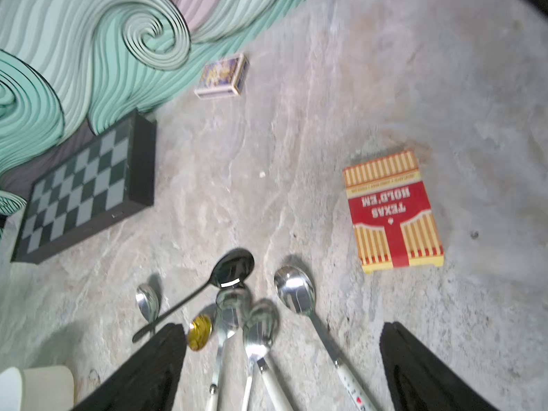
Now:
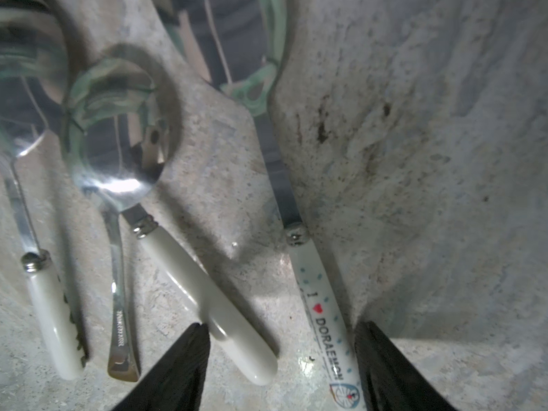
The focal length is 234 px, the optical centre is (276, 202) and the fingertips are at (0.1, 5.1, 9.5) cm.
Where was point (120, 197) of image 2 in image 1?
[258, 353]
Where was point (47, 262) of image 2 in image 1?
[217, 390]
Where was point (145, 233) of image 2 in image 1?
[264, 371]
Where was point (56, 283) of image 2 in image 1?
[216, 404]
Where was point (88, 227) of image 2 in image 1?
[235, 373]
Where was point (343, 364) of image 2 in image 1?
out of view
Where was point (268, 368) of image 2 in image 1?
out of view
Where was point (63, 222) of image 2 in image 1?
[224, 372]
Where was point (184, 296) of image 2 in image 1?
[275, 408]
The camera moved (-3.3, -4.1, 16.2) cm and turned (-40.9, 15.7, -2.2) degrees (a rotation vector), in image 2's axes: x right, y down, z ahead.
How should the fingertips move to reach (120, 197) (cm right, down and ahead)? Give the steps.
Same point in image 1: (258, 353)
Lens distortion: small
Corrected for the turn = (258, 353) rotated by (40.9, -15.7, 2.2) degrees = (194, 169)
Shift in x = 194 − 120 = 74 px
Pixels from centre = 194 − 276 = -82 px
Depth = (focal length × move right − pixels from centre × move ahead) / shift = (234 × (-3.3) − (-82) × 16.2) / 74 = (-772.2 − (-1328.4)) / 74 = 556.2 / 74 = 7.5 cm
Right of the camera = (x − centre x) × depth / focal length = (120 − 276) × 7.5 / 234 = -5.0 cm
Down from the camera = (y − centre y) × depth / focal length = (197 − 202) × 7.5 / 234 = -0.2 cm
From the fingertips = (right, down, depth) − fingertips = (-5.0, -0.2, 7.5) − (0.1, 5.1, 9.5) = (-5.1, -5.3, -2.0) cm
If I closed now, would that point be between the fingertips? no
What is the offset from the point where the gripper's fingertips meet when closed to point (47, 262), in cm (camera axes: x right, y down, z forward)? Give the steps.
Same point in image 1: (217, 390)
Lens distortion: small
Corrected for the turn = (217, 390) rotated by (40.9, -15.7, 2.2) degrees = (160, 196)
Shift in x = 160 − 47 = 113 px
Pixels from centre = 160 − 276 = -116 px
Depth = (focal length × move right − pixels from centre × move ahead) / shift = (234 × (-3.3) − (-116) × 16.2) / 113 = (-772.2 − (-1879.2)) / 113 = 1107 / 113 = 9.8 cm
Right of the camera = (x − centre x) × depth / focal length = (47 − 276) × 9.8 / 234 = -9.6 cm
Down from the camera = (y − centre y) × depth / focal length = (262 − 202) × 9.8 / 234 = 2.5 cm
From the fingertips = (right, down, depth) − fingertips = (-9.6, 2.5, 9.8) − (0.1, 5.1, 9.5) = (-9.7, -2.6, 0.3) cm
If I closed now, would that point be between the fingertips? no
